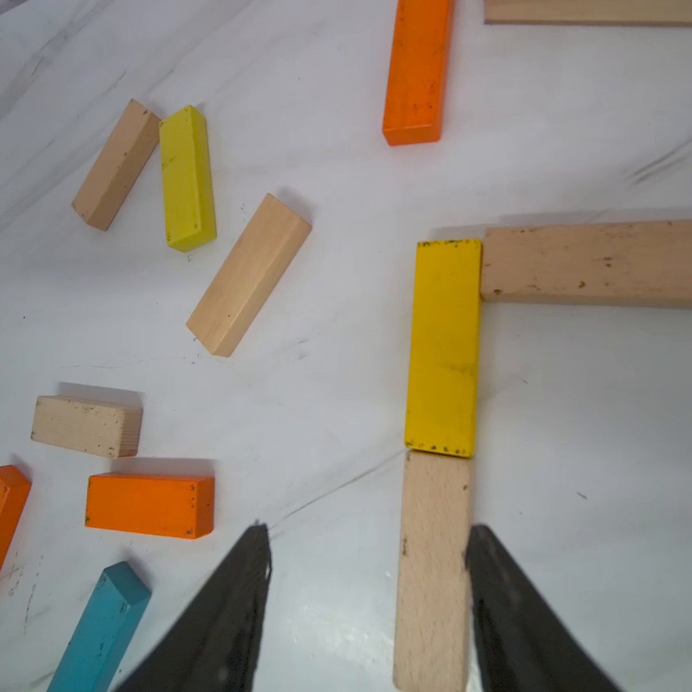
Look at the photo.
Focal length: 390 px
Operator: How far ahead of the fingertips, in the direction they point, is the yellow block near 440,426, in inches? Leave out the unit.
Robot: 2.7
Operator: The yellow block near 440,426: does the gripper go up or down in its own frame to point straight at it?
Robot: down
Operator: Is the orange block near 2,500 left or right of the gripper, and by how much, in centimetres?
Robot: left 25.3
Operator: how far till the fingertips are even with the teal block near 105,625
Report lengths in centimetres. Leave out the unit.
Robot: 6.2
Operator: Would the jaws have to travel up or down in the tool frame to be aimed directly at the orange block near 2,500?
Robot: down
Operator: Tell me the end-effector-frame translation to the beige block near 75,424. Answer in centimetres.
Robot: left 19.0, then down 7.6, then forward 13.7
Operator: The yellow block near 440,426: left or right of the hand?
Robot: right
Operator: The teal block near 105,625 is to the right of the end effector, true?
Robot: nope
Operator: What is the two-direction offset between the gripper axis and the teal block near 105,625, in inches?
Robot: left 5.8, then down 5.8
